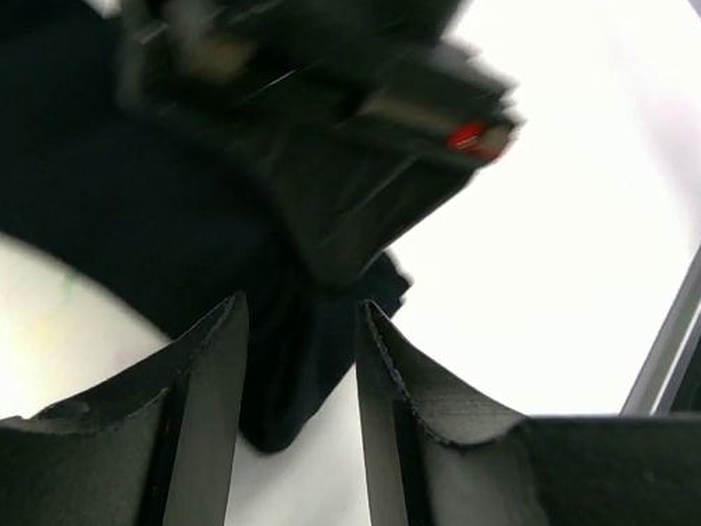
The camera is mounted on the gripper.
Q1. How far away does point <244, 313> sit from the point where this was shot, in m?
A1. 0.140 m

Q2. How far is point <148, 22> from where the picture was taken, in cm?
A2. 10.4 cm

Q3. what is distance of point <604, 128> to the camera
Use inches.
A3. 14.0 in

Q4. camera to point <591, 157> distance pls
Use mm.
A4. 340 mm

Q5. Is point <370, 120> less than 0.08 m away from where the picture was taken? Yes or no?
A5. no

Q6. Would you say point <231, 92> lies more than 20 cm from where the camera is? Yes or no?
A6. no

